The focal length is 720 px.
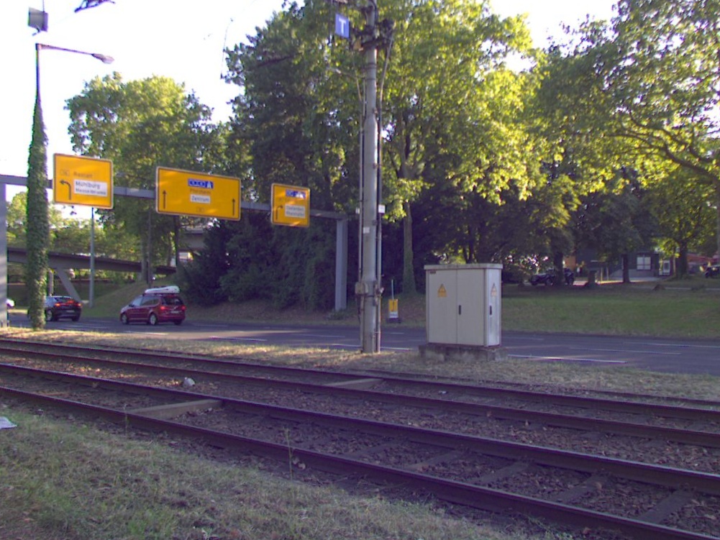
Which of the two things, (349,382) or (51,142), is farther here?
(51,142)

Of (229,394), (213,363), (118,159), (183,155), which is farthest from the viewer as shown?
(118,159)

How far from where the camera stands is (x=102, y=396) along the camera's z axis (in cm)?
1071

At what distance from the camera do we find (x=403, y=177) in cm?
3984

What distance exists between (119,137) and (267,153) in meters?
22.7

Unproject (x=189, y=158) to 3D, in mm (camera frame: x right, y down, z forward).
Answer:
(-12825, -8105, 53900)

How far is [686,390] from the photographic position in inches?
391

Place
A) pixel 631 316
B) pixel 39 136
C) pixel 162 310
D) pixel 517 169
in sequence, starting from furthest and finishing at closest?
pixel 162 310, pixel 517 169, pixel 631 316, pixel 39 136

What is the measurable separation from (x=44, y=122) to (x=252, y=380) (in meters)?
17.7

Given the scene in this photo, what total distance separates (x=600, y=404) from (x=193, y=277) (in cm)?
4272

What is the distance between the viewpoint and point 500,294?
1316 centimetres

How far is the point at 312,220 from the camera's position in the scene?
45.6m

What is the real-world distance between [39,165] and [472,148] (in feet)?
63.7

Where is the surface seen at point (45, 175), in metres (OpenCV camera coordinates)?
(-11.08, -3.24, 25.28)

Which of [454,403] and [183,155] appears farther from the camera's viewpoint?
[183,155]

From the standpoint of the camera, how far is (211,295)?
50.3 meters

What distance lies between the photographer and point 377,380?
39.2 feet

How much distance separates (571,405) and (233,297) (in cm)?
4104

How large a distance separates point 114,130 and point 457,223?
35.0 m

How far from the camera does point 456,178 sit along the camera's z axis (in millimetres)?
42957

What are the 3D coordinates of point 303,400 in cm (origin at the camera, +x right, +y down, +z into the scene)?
(-81, 184, 1038)

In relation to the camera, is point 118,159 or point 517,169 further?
point 118,159

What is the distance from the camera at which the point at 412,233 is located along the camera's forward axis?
43621mm
